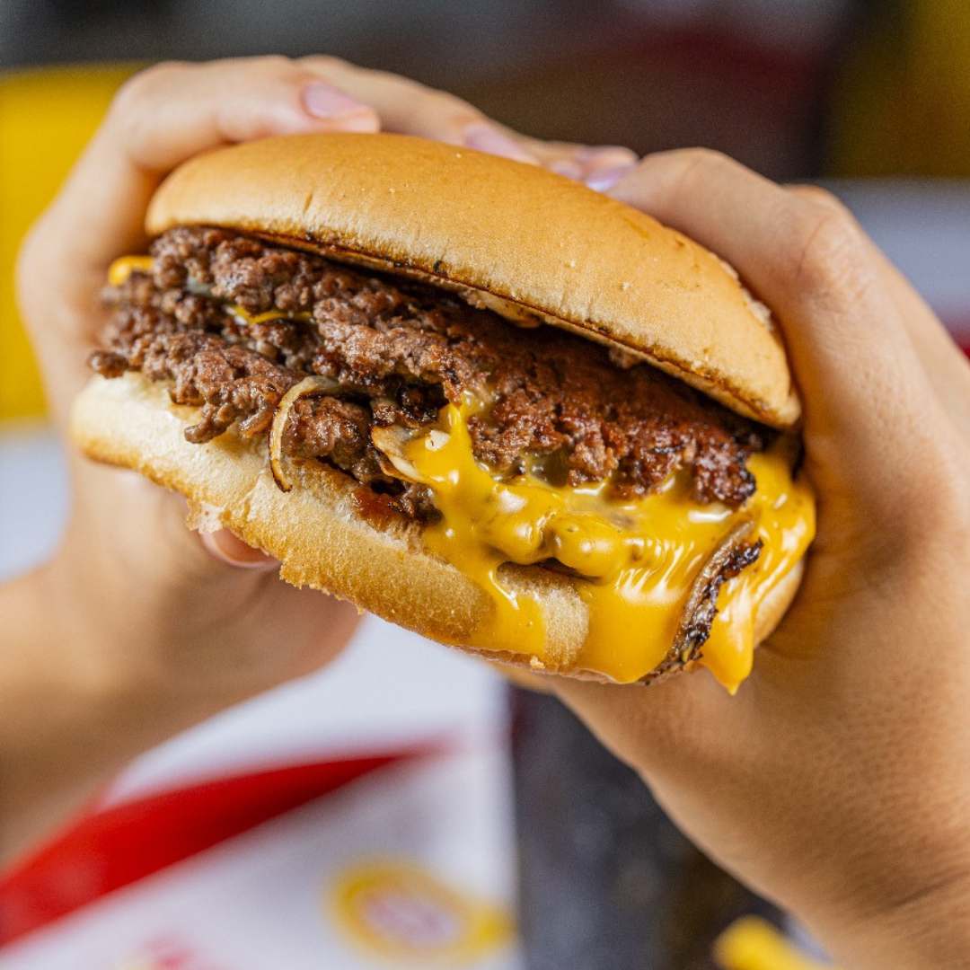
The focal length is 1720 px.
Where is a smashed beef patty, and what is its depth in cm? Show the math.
Position in the image: (405, 374)
Endpoints: (110, 301), (764, 446)
Apparent size = √((764 - 110)² + (446 - 301)²) = 670 px
Physical size ≈ 10.1 cm
Distance from the camera = focal length × physical size / apparent size = 1720 × 10.1 / 670 = 25.9 cm
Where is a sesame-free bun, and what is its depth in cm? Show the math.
Position in the image: (339, 529)
Endpoints: (71, 418), (758, 639)
Apparent size = √((758 - 71)² + (639 - 418)²) = 722 px
Physical size ≈ 10.4 cm
Distance from the camera = focal length × physical size / apparent size = 1720 × 10.4 / 722 = 24.8 cm
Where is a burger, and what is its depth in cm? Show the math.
Position in the image: (462, 401)
Endpoints: (119, 262), (805, 547)
Apparent size = √((805 - 119)² + (547 - 262)²) = 743 px
Physical size ≈ 10.9 cm
Distance from the camera = focal length × physical size / apparent size = 1720 × 10.9 / 743 = 25.2 cm
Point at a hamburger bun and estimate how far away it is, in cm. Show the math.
Position in the image: (491, 268)
Endpoints: (95, 379), (788, 379)
Apparent size = 788 - 95 = 693 px
Physical size ≈ 10.0 cm
Distance from the camera = focal length × physical size / apparent size = 1720 × 10.0 / 693 = 24.8 cm
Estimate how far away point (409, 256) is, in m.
0.241
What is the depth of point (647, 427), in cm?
25.7
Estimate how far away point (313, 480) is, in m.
0.249
